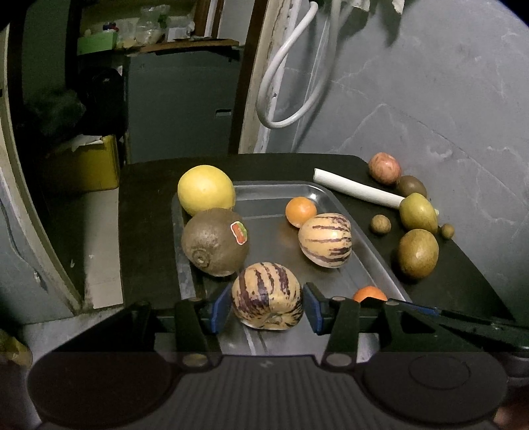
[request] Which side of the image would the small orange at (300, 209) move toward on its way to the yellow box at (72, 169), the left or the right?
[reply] left
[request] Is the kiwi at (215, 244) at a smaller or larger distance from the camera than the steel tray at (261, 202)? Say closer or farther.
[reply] closer
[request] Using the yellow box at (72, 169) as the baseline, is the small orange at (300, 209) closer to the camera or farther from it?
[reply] closer
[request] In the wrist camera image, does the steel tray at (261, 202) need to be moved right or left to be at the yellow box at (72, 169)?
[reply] left
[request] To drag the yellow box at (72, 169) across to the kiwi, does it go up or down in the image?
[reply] down
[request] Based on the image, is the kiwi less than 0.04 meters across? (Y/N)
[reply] N
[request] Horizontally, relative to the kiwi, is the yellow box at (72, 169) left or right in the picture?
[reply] left
